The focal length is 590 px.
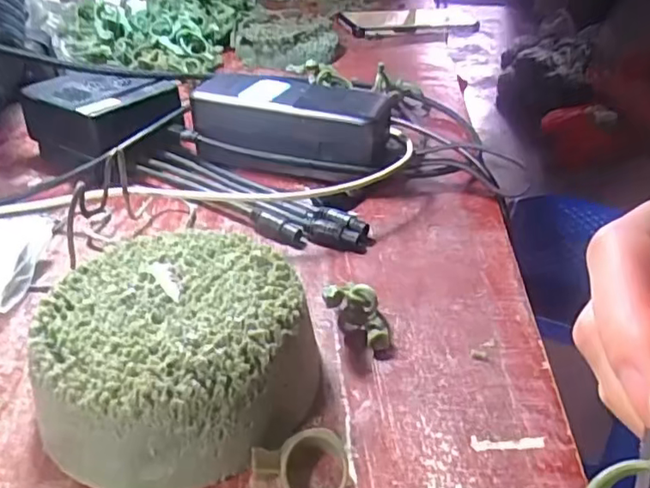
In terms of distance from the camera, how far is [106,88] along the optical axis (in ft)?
1.33

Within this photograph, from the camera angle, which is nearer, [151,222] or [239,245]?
[239,245]

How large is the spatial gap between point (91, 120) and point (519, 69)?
216.9cm

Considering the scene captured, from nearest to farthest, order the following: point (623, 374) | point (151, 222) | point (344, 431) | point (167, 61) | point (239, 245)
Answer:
point (623, 374) → point (344, 431) → point (239, 245) → point (151, 222) → point (167, 61)

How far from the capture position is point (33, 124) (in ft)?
1.35

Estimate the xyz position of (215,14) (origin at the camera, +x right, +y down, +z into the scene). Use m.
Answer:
(-0.115, -0.242, 0.629)

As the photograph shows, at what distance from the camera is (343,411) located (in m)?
0.24

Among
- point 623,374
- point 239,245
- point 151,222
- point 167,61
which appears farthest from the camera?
point 167,61

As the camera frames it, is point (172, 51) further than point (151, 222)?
Yes

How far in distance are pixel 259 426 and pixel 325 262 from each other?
12.5cm

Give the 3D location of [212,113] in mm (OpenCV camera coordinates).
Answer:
(-75, -87, 402)

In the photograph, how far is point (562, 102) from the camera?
6.823ft

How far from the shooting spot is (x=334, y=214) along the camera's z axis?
0.35 meters

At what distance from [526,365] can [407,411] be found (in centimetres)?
6.2

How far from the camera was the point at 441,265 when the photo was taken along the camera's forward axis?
1.074 feet

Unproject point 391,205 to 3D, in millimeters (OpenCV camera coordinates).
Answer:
(43, -25, 380)

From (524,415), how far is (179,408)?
137mm

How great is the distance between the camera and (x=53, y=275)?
12.59 inches

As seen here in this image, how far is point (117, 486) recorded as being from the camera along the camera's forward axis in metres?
0.21

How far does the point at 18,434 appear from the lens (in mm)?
238

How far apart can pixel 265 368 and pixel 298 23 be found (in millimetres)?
470

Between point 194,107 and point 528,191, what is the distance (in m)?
1.68

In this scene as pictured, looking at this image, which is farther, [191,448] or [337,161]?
[337,161]
